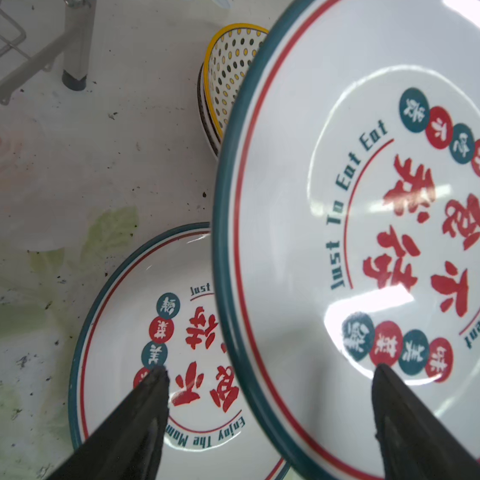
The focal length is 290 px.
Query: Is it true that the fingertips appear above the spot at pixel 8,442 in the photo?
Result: Yes.
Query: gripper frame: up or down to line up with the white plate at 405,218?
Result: Move up.
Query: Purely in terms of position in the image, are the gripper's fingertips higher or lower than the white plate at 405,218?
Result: The gripper's fingertips are lower in the image.
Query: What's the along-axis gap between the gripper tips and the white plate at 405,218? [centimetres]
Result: Roughly 5.0 centimetres.
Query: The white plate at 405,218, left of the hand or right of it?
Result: From what I can see, right.
